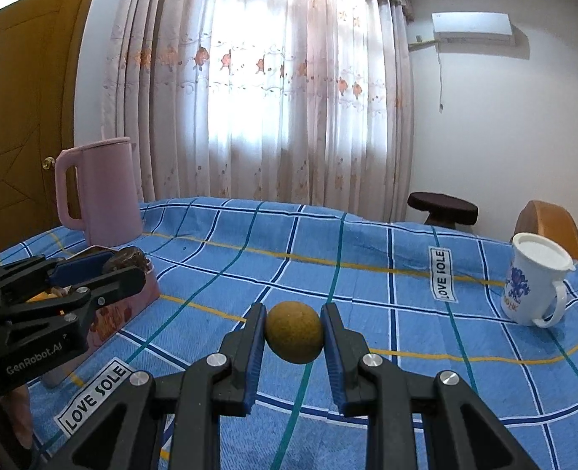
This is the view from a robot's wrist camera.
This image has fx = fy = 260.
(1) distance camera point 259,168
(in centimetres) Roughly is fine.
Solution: 133 centimetres
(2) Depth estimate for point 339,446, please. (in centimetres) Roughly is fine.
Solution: 13 centimetres
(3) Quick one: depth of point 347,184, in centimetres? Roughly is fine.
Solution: 178 centimetres
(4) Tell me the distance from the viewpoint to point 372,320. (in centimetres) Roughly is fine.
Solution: 26 centimetres
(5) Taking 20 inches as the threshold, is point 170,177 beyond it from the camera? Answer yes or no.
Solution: yes
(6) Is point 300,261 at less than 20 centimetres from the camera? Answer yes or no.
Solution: no
